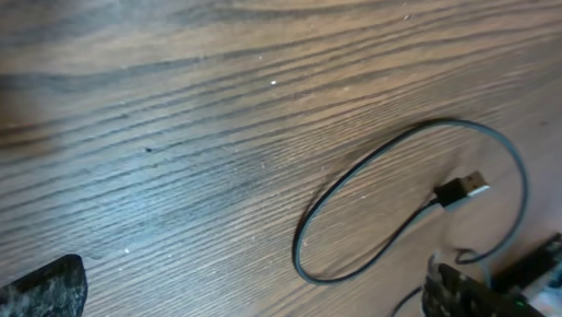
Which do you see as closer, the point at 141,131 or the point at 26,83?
the point at 26,83

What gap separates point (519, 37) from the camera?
201 millimetres

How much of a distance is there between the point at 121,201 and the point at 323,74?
92 mm

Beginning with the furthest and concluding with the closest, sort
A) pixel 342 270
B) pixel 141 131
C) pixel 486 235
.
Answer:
pixel 486 235 → pixel 342 270 → pixel 141 131

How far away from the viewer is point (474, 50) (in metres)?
0.18

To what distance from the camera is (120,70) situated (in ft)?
0.34

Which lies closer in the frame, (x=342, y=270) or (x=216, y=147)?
(x=216, y=147)

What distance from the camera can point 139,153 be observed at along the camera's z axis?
0.394 feet

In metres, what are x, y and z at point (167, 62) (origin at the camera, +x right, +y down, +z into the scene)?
(-0.036, -0.030, 0.109)

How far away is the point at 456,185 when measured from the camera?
237 millimetres

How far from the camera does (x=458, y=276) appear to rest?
0.09 metres

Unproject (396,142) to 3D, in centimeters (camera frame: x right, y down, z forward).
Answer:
(6.0, -0.8, 18.9)

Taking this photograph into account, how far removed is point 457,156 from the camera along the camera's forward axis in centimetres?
23.6

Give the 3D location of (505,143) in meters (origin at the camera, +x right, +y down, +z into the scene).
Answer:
(0.159, -0.011, 0.259)

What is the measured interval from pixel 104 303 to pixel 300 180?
0.10 meters

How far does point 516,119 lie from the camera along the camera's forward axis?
250 millimetres

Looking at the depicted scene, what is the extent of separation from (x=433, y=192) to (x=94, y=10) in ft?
0.74

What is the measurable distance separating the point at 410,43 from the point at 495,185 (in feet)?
0.62

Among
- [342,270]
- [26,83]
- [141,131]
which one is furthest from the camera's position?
[342,270]

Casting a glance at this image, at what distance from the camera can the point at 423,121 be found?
19.6cm

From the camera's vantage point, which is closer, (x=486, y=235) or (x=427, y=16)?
(x=427, y=16)

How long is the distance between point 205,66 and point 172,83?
0.040ft

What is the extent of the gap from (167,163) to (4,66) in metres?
0.06
